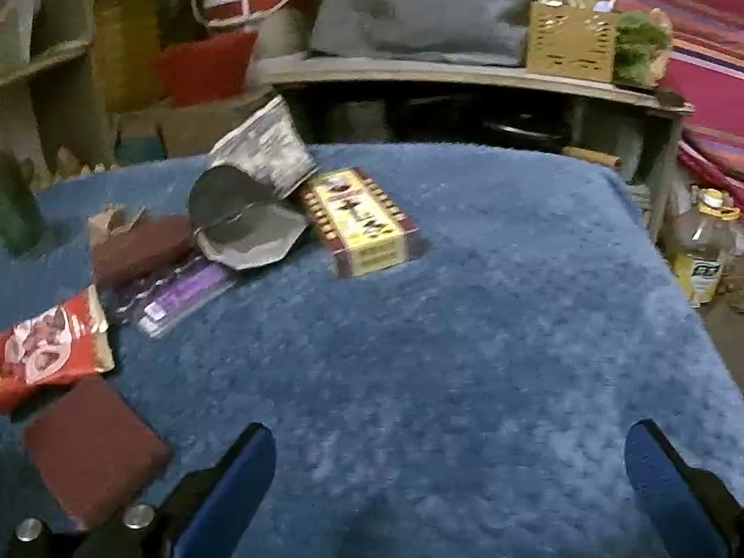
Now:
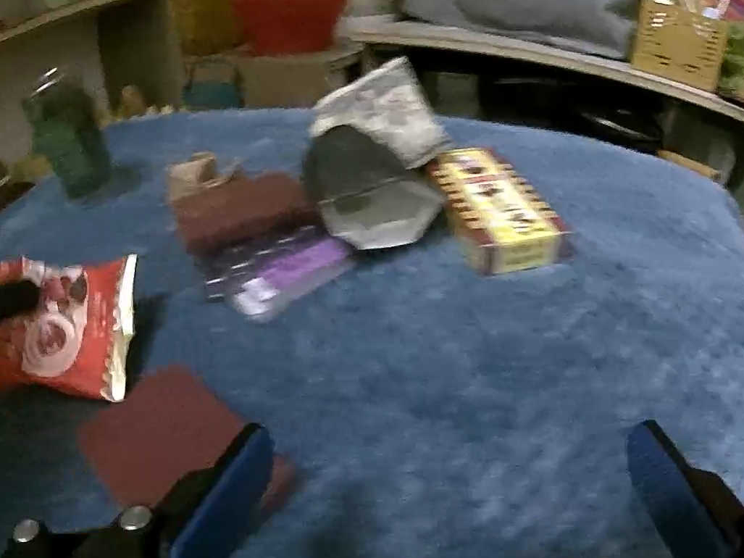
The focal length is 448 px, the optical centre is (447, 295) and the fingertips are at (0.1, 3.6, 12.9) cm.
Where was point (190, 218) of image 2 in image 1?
[103, 261]
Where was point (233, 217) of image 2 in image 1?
[135, 256]
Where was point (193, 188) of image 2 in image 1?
[106, 235]
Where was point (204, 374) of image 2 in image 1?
[113, 383]
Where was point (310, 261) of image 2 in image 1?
[196, 285]
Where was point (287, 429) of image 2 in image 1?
[168, 418]
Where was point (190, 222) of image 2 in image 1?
[103, 264]
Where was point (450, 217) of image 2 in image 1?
[317, 232]
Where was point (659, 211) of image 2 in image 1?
[521, 200]
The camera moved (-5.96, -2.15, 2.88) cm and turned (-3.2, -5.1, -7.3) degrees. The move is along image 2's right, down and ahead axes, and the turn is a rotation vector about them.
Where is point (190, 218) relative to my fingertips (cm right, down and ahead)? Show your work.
Same point in image 1: (103, 261)
Lens distortion: too large to triangulate
Depth by eye ~ 23.5 cm
Right of the camera ~ -15.6 cm
Down from the camera ~ -4.6 cm
Offset = (right, down, depth) - fingertips = (-15.6, -4.6, 23.5) - (0.1, 3.6, 12.9) = (-15.7, -8.2, 10.6) cm
Between the fingers? no
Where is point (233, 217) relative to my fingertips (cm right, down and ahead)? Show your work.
Same point in image 1: (135, 256)
Lens distortion: too large to triangulate
Depth by eye ~ 23.8 cm
Right of the camera ~ -12.6 cm
Down from the camera ~ -4.5 cm
Offset = (right, down, depth) - fingertips = (-12.6, -4.5, 23.8) - (0.1, 3.6, 12.9) = (-12.7, -8.1, 10.9) cm
Between the fingers? no
